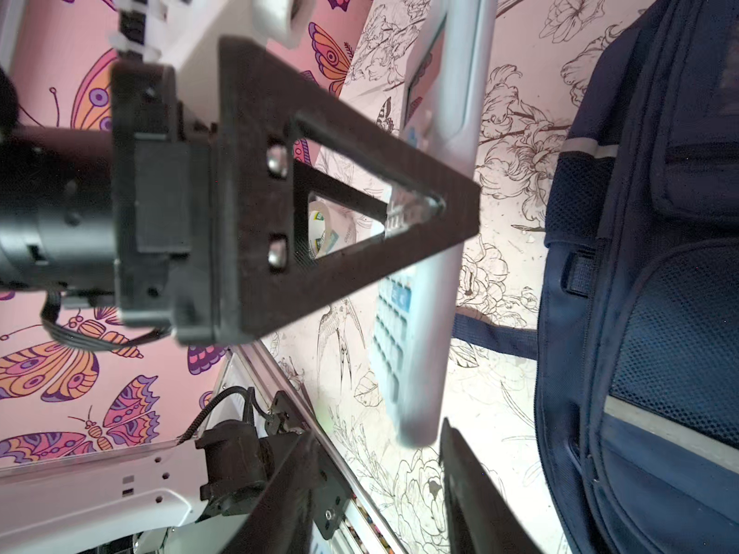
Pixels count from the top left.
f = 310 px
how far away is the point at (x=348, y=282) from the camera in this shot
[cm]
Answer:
8.0 cm
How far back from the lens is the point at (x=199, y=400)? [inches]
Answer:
26.9 in
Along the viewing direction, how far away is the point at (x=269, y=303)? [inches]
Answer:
2.8 in
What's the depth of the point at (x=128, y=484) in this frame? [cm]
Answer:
30.0 cm
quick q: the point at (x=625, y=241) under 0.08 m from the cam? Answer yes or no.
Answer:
no
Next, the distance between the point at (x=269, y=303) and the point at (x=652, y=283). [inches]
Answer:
8.2 in
